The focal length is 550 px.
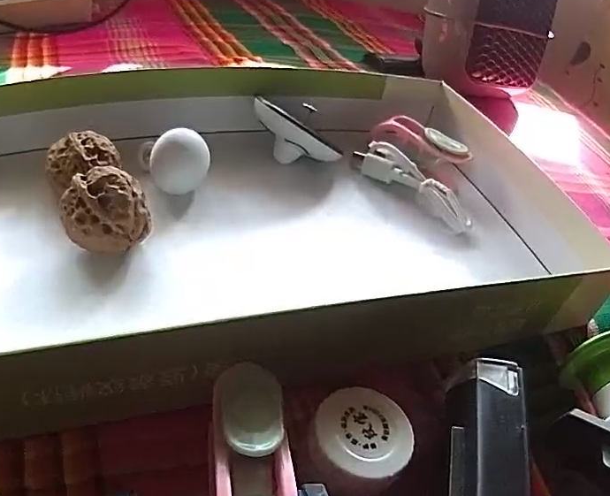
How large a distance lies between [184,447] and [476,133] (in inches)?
8.46

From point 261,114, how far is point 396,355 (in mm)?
123

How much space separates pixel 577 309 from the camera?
0.654 ft

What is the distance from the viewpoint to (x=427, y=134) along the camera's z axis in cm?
25.7

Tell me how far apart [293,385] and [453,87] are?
0.30 meters

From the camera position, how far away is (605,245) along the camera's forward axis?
206 mm

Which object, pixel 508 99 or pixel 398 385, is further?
pixel 508 99

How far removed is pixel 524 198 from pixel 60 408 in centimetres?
21.8

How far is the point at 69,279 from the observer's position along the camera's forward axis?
0.17m

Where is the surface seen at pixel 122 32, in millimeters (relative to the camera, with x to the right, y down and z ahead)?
(-124, -163, 362)

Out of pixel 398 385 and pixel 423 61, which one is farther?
pixel 423 61

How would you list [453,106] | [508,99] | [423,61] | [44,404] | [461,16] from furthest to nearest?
1. [508,99]
2. [423,61]
3. [461,16]
4. [453,106]
5. [44,404]

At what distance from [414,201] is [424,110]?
0.07 meters

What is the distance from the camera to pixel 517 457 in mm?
124

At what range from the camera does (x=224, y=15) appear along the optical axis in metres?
0.43

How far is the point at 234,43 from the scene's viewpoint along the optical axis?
37.4 cm

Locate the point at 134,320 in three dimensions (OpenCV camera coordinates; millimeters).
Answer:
(-52, 22, 160)

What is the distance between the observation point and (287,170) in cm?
24.3

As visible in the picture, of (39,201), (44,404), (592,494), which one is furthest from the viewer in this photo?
(39,201)

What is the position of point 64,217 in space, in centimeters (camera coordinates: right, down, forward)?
(-7.7, -1.2, 16.5)

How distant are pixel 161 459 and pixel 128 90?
161 mm

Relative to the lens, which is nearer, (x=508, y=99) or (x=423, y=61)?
(x=423, y=61)

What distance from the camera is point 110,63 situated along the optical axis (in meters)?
0.31
